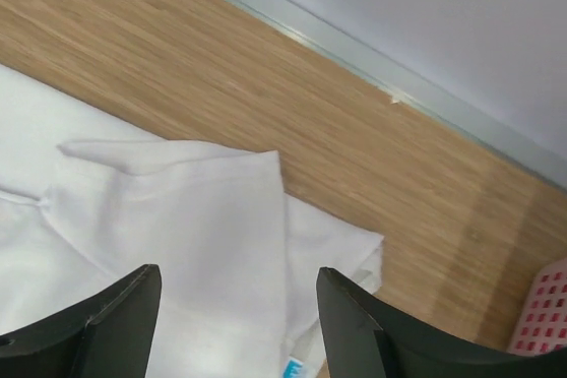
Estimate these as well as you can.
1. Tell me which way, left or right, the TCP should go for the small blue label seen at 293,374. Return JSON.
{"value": "right"}
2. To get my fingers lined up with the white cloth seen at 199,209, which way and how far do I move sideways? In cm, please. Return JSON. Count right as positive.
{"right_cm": -3}
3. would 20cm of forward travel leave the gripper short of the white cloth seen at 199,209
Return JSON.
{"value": false}
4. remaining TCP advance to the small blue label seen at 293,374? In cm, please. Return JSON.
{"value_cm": 2}
